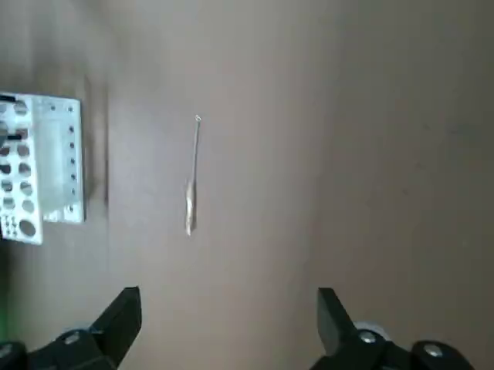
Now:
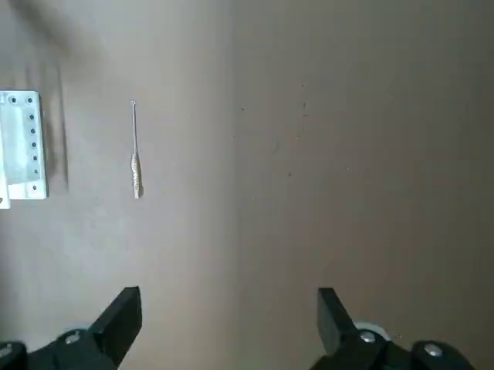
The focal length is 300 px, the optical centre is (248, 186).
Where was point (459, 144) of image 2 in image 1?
out of view
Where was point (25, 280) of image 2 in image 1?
[57, 302]
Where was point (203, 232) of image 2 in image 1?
[260, 285]
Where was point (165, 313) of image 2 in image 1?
[205, 361]
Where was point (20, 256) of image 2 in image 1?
[53, 276]
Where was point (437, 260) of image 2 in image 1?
out of view
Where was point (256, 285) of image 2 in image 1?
[314, 352]
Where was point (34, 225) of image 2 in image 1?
[69, 247]
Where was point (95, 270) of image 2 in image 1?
hidden
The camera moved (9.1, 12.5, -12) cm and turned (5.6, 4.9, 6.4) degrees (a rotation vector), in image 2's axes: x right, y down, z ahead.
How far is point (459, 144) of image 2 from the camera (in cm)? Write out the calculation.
Same point in image 1: out of view, so can't triangulate
Estimated depth ≈ 56.2 cm
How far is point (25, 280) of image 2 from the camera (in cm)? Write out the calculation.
Same point in image 1: (57, 302)
Lens distortion: small
Corrected for the turn = (57, 302) rotated by (-5.6, -4.9, -6.4) degrees = (26, 371)
Disparity in y = 371 - 280 = 91 px
Pixels from centre = 371 - 186 = 185 px
Depth = (focal length * move down - pixels from centre * move ahead) / disparity = (300 * 12.5 - 185 * (-12)) / 91 = (3750 - (-2220)) / 91 = 5970 / 91 = 65.6 cm
